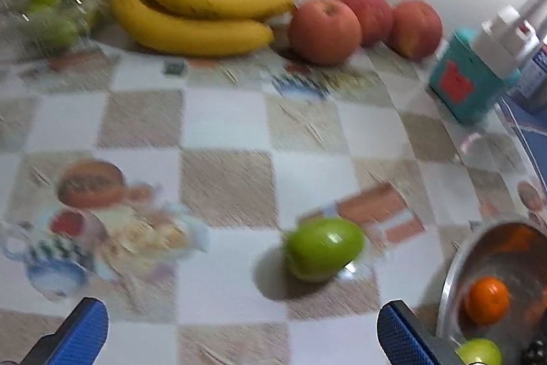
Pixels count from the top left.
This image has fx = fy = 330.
- In a NumPy image array indexed as img[row, col] with row 0 at the top, is the row index of the green fruit located at <320, 246> larger than that of the orange located at <486, 301>?
- No
- Where would you grab the orange located at <486, 301>, its left or right side, to pull it in toward the middle of the image?
- Left
- Drawing a vertical line through the orange located at <486, 301>, how many of the green fruit located at <320, 246> and the orange located at <486, 301> lie strictly to its right in the picture: none or one?
- None
